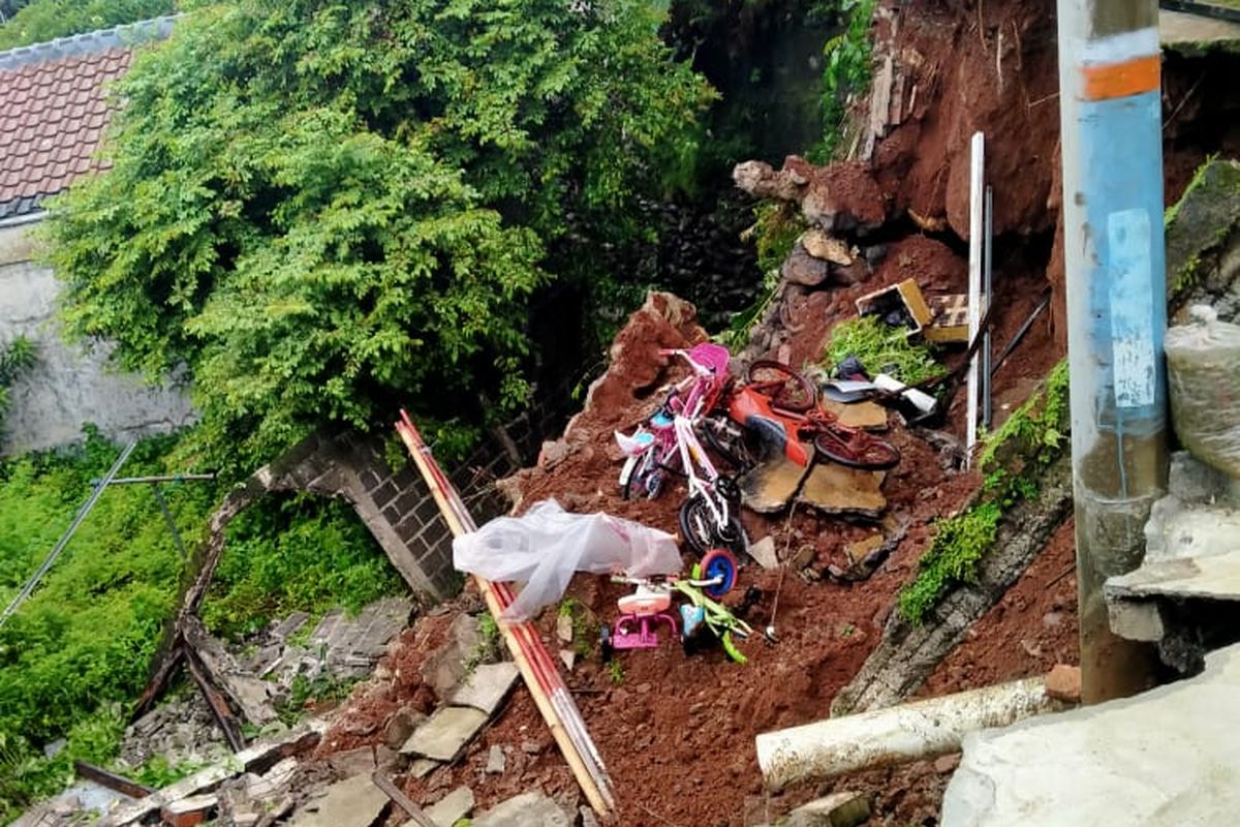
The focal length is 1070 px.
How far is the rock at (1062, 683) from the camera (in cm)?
334.6
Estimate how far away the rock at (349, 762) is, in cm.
681.2
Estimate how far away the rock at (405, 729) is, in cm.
677.0
